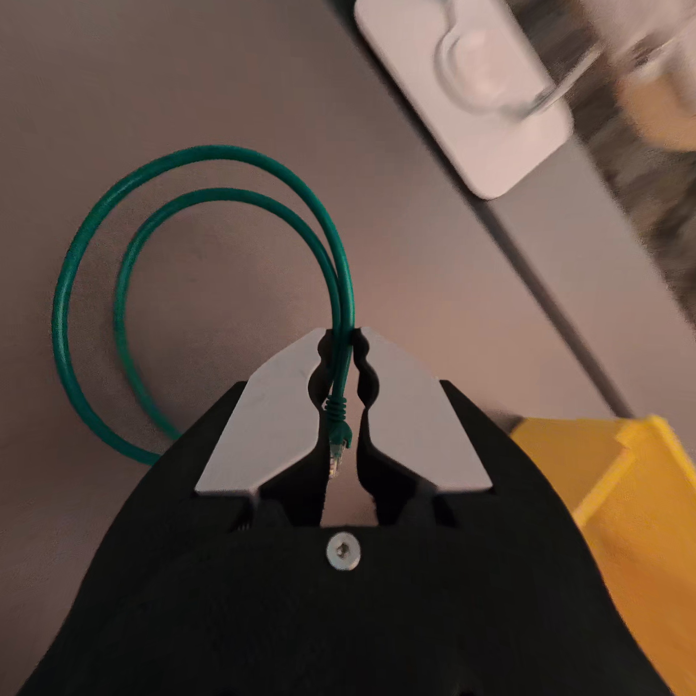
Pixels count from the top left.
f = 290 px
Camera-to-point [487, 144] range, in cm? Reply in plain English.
That's 29.5 centimeters.
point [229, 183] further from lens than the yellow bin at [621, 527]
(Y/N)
N
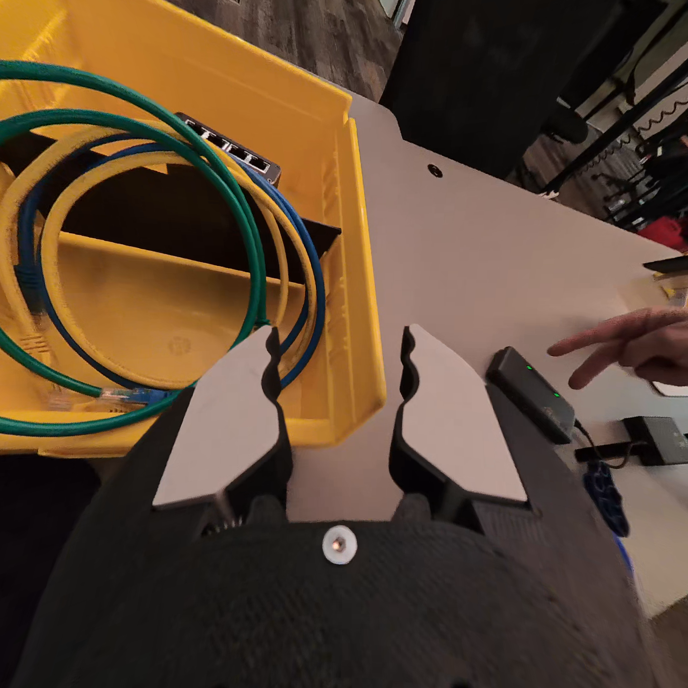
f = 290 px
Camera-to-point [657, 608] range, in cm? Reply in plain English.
That's 33.0 centimeters.
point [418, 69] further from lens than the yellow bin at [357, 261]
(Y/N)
Y
